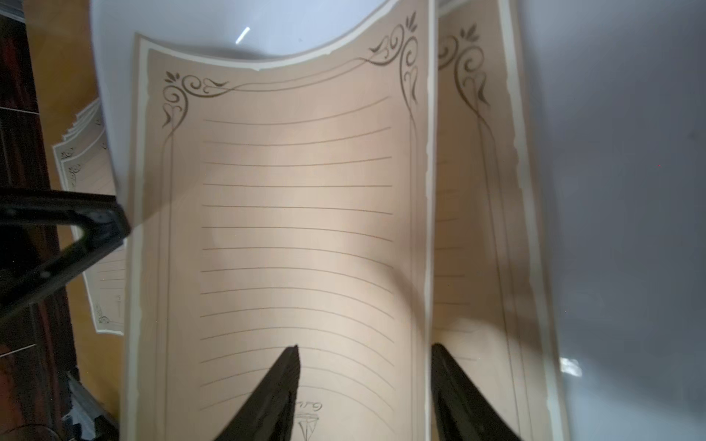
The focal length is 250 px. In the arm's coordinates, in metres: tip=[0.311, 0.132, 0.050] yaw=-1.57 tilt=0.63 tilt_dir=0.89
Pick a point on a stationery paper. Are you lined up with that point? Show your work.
Stationery paper: pixel (298, 214)
Where the gripper would land if lowered straight down: (393, 320)
Error right in the image ≈ -0.059 m
Error up in the image ≈ 0.048 m
Image right, in the arm's axes = (cos(yaw), sin(yaw)) = (cos(-1.57), sin(-1.57)) = (0.001, -1.000)
Image up, in the arm's axes = (-sin(yaw), cos(yaw)) = (1.000, 0.001)
Move = error right · image right + error up · image up = -0.059 · (0.001, -1.000) + 0.048 · (1.000, 0.001) = (0.048, 0.059) m
Goal = tip + move = (0.311, 0.132) + (0.048, 0.059) = (0.359, 0.191) m
Distance to move = √(0.048² + 0.059²) = 0.076 m
Lined up (within 0.02 m)? 0.076 ≥ 0.02, so no
